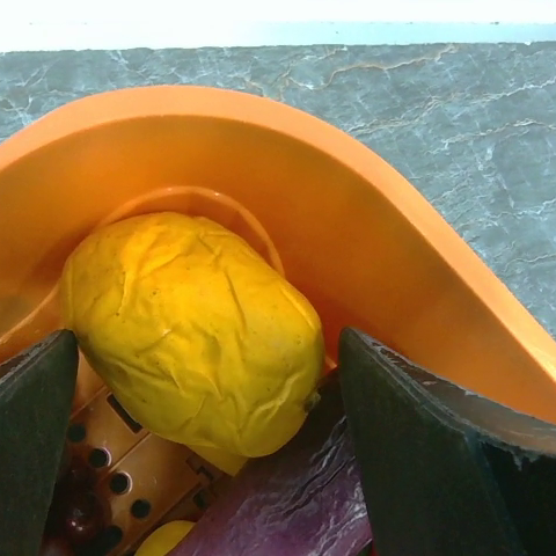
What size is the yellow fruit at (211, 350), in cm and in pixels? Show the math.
Real size ≈ 8.3 cm
Edge pixels: (89, 235), (297, 430)
Size in pixels = √((297 − 89)² + (430 − 235)²) = 285 px
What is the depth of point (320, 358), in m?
0.139
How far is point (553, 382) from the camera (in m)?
0.120
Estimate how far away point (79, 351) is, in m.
0.127
